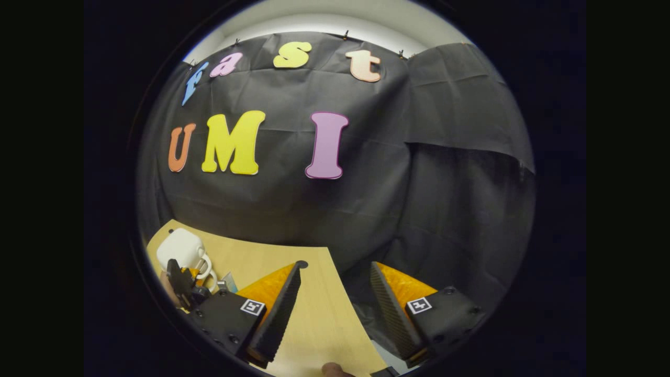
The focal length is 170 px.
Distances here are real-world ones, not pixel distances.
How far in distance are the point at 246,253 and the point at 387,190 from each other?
781 mm

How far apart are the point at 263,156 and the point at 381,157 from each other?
57.8cm

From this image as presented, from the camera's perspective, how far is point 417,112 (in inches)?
29.37

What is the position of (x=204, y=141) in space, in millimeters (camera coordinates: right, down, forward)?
(-622, -353, 622)

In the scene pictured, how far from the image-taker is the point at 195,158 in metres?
0.620

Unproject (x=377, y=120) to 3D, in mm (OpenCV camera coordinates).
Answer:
(233, -487, 762)

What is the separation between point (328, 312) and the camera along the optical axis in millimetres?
442

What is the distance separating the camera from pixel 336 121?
0.709m

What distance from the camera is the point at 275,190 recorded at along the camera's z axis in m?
0.728

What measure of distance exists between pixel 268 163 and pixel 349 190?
0.400 m

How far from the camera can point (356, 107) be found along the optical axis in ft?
2.316

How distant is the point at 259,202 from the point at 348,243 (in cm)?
51.0

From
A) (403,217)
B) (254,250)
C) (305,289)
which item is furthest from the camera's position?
(403,217)

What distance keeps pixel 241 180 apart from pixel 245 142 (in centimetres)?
19.2

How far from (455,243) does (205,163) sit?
4.139 ft

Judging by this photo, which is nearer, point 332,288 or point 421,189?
point 332,288

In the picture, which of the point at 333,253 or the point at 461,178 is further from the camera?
the point at 333,253

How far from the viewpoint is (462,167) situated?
60.5 centimetres

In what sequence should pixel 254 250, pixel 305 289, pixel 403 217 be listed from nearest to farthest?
pixel 305 289 → pixel 254 250 → pixel 403 217

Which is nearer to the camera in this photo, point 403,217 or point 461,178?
point 461,178

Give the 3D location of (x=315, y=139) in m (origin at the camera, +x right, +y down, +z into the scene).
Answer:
(-0.070, -0.326, 0.706)

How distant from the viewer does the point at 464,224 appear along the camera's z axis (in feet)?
2.008

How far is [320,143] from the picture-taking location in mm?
715
